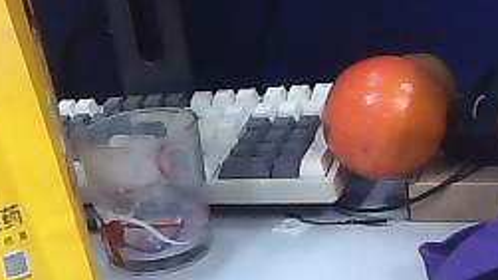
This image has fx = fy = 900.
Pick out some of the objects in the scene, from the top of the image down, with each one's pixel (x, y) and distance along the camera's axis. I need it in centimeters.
- orange fruit: [383, 116], 55.7 cm
- white and gray keyboard: [258, 147], 64.1 cm
- clear glass cup: [143, 169], 55.5 cm

